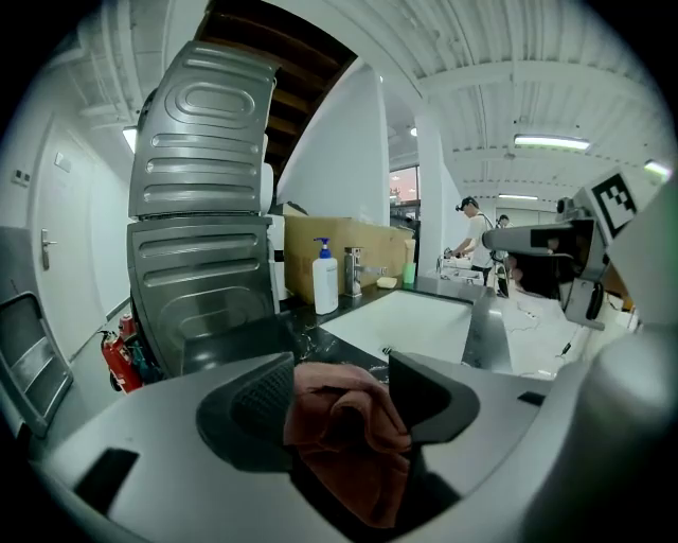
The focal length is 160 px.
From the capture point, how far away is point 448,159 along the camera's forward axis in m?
2.46

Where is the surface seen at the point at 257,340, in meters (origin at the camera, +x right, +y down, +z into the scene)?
(-0.165, 0.135, 0.284)

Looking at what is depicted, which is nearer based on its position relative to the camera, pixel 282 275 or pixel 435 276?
pixel 282 275

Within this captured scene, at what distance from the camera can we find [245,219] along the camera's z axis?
1.713 feet

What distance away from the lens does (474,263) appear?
167.9 cm

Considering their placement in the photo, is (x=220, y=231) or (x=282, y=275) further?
(x=282, y=275)

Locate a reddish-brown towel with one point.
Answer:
[350, 425]

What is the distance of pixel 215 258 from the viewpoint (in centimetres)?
47.1

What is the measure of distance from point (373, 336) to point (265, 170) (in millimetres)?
719

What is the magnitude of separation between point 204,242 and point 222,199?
15.9 cm

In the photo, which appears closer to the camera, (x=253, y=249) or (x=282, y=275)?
(x=253, y=249)

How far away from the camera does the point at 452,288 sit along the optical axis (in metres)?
0.62

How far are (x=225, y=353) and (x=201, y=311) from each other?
363 mm

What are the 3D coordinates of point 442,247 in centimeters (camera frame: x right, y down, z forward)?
(112.2, -28.5, 159.1)

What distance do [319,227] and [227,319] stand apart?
0.53 meters

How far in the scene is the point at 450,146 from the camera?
2.13m

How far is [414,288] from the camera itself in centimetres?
63.2

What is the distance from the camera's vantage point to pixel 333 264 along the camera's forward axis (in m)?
0.41
